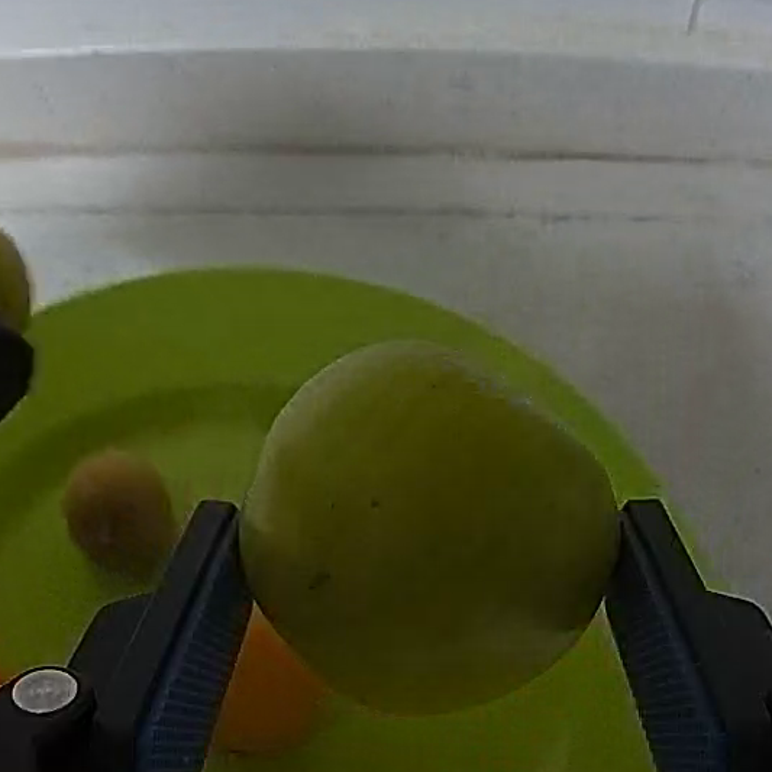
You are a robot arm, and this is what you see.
Q1. Seen through the front of a slide of this image, which side holds the small brown fruit at [118, 507], left or right?
A1. left

Q2. If a spotlight crossed the photo starting at the right edge, would it light the small brown fruit at [118, 507] after or before lighting the centre?
A2. after

Q3. If the true camera distance of the large green fruit at [435, 542] were mistakenly recorded as the distance of the small brown fruit at [118, 507], would the recorded value for the small brown fruit at [118, 507] be too high or too low?
A3. too low

Q4. To drop the green plate at [125, 339] out of the shot soonest, which way should the camera pan, left or right?
A4. right

